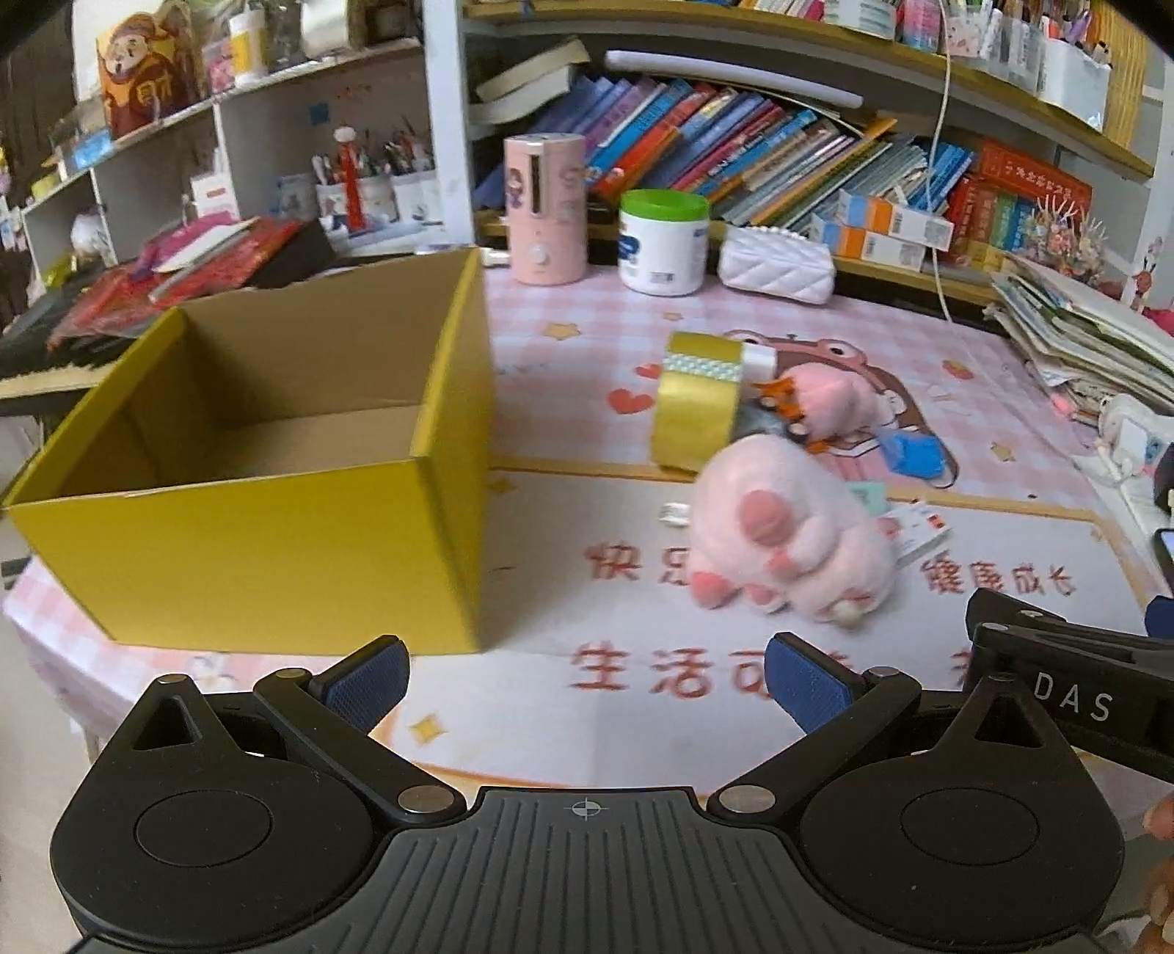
Q: Toward which side of the frame must the tape roll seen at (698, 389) be moved to get to the box seen at (271, 478)? Say left or right.
A: left
Q: Keeping the box seen at (271, 478) where it is, which way must the green lid be moved to reach it, right or left?
A: left
Q: Up or down in the image: which way must the green lid move to reach the box seen at (271, 478)?
A: down
Q: Is the tape roll over 2.9cm wide?
A: Yep
Q: If the robot picked up the green lid and carried it over to the tape roll, would it move up or down in the image?
A: down
Q: If the tape roll were pushed to the green lid, would it move closer to the viewer or farther from the viewer?
A: farther
